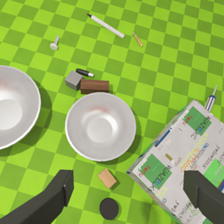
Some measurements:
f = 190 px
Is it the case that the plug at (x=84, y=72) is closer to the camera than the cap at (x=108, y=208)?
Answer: No.
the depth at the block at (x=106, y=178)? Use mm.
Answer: 382
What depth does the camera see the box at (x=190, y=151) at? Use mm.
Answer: 390
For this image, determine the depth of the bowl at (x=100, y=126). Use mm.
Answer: 444
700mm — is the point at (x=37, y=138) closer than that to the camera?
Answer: Yes.
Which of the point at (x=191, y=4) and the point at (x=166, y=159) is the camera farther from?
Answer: point at (x=191, y=4)
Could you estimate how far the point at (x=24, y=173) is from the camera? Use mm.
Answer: 394
